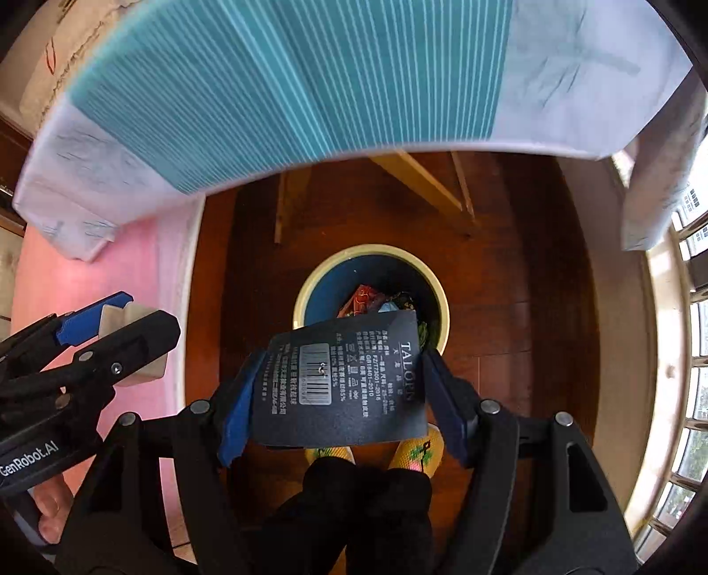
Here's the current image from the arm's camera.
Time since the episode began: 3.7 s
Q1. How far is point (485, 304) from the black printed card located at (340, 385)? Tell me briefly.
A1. Estimated: 58.6 centimeters.

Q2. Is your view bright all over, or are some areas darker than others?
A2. Bright by the windows, darker near the floor

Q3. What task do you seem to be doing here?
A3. I seem to be dropping a black printed card into a round bin.

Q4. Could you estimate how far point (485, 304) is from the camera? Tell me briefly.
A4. About 58.2 centimeters.

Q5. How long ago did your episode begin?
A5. 3.7 s

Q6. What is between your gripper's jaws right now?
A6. A black card with white printing

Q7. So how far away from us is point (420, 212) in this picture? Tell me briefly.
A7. Depth: 66.2 centimeters.

